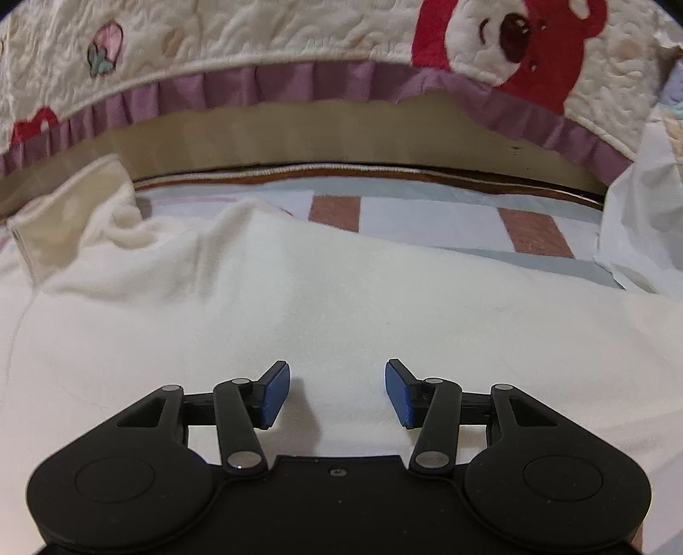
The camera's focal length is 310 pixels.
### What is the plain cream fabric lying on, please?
A checked cloth

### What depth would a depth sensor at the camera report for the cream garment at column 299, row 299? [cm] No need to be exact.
19

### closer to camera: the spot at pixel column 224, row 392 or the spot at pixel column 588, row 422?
spot at pixel column 224, row 392

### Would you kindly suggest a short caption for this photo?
Gripper facing cream fabric on a bed

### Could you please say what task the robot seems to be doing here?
Handling or folding cloth

